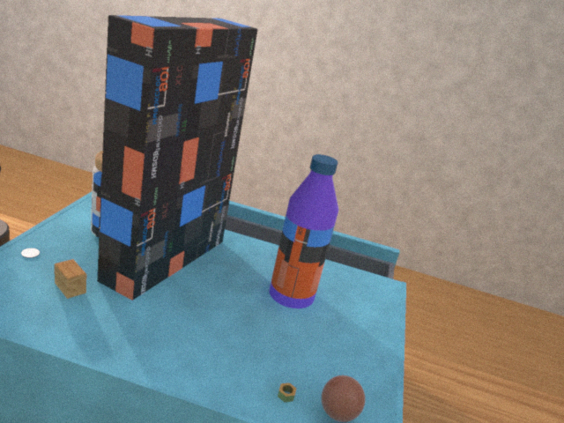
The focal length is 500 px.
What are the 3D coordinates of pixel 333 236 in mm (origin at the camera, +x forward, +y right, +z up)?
(841, 87, -42)

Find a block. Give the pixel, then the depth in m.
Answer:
(70, 278), 0.545 m

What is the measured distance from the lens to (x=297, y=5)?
267.1 centimetres

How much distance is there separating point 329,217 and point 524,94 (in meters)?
2.38

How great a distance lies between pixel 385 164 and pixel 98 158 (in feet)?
7.87

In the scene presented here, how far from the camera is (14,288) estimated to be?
1.817 ft

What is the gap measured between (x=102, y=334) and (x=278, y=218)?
15.60 inches

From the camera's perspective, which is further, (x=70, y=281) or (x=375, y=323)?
(x=375, y=323)

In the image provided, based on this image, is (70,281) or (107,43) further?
(70,281)

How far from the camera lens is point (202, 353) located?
51.9cm

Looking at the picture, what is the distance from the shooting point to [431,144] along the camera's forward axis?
9.055 feet

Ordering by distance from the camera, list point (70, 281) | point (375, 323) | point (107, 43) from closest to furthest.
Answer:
point (107, 43) < point (70, 281) < point (375, 323)

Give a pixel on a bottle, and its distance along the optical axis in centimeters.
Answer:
(306, 236), 57.4 centimeters

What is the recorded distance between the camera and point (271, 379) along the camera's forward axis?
1.659ft

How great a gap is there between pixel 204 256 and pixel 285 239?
146 millimetres

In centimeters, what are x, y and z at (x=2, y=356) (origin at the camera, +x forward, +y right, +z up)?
(49.8, -27.5, -14.3)

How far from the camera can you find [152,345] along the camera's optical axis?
0.52m

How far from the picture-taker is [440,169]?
2800mm

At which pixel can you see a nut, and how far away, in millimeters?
[287, 389], 493 millimeters

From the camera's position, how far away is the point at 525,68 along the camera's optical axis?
2495mm

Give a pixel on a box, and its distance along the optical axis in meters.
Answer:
(168, 143), 0.524 meters
